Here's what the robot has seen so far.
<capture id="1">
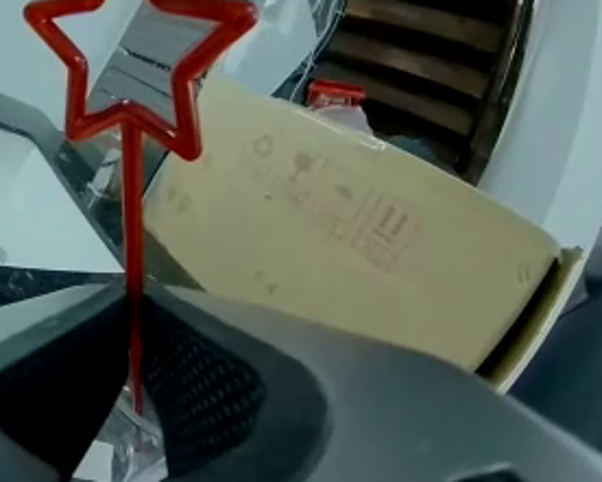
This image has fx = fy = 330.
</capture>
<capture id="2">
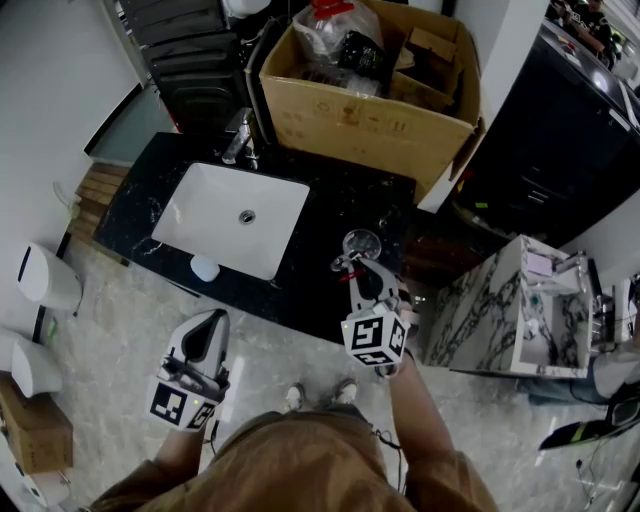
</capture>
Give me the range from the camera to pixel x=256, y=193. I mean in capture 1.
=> 45.7 centimeters
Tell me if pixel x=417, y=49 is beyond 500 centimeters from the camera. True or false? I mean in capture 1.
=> false
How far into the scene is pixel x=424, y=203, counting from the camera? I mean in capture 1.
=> 38.3 centimeters
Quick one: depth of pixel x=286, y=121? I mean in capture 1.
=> 43.1 centimeters
